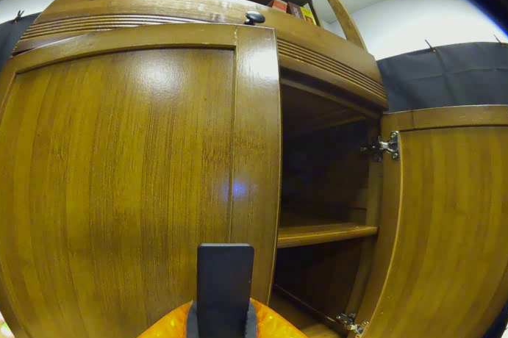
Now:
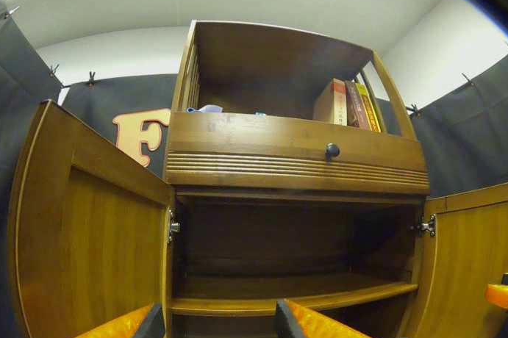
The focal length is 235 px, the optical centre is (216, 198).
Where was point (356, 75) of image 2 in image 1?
[304, 4]
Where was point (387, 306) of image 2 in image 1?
[336, 254]
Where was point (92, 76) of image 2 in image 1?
[19, 14]
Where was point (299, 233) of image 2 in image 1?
hidden
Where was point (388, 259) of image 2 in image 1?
[331, 193]
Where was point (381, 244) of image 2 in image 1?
[322, 175]
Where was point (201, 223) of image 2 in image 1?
hidden
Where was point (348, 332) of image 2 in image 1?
on the gripper
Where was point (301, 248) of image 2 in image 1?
hidden
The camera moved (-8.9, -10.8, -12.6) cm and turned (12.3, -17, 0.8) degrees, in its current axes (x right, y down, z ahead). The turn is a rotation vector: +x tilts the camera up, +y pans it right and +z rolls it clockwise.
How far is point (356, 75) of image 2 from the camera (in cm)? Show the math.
In image 1: (304, 4)
Lens distortion: too large to triangulate
Depth ≈ 64.7 cm
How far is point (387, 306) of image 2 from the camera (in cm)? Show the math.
In image 1: (336, 254)
Lens distortion: too large to triangulate
Depth ≈ 43.3 cm
